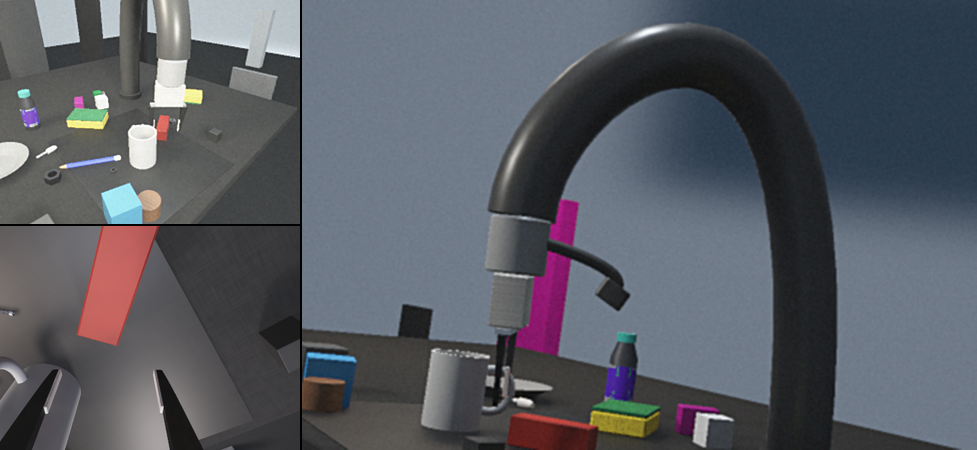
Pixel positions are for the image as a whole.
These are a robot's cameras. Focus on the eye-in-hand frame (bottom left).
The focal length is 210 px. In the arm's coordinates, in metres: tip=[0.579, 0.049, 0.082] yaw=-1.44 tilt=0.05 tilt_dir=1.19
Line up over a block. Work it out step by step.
Block: pixel (117, 269)
Where the gripper would land: (113, 340)
Error right in the image ≈ 0.006 m
Error up in the image ≈ 0.070 m
Image right, in the arm's axes = (cos(yaw), sin(yaw)) = (cos(-1.44), sin(-1.44)) = (0.130, -0.991)
Image up, in the arm's axes = (-sin(yaw), cos(yaw)) = (0.991, 0.130)
Move = error right · image right + error up · image up = 0.006 · (0.130, -0.991) + 0.070 · (0.991, 0.130) = (0.070, 0.003) m
New position = tip + move = (0.579, 0.049) + (0.070, 0.003) = (0.649, 0.052) m
Length of the move = √(0.070² + 0.003²) = 0.070 m
Lined up before moving (within 0.02 m)? 0.070 ≥ 0.02, so no
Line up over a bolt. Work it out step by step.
Bolt: pixel (1, 311)
Where the gripper would land: (113, 340)
Error right in the image ≈ -0.092 m
Error up in the image ≈ 0.027 m
Image right, in the arm's axes = (cos(yaw), sin(yaw)) = (cos(-1.44), sin(-1.44)) = (0.130, -0.991)
Image up, in the arm's axes = (-sin(yaw), cos(yaw)) = (0.991, 0.130)
Move = error right · image right + error up · image up = -0.092 · (0.130, -0.991) + 0.027 · (0.991, 0.130) = (0.015, 0.095) m
New position = tip + move = (0.579, 0.049) + (0.015, 0.095) = (0.594, 0.144) m
Length of the move = √(0.015² + 0.095²) = 0.096 m
Lined up before moving (within 0.02 m)? 0.096 ≥ 0.02, so no
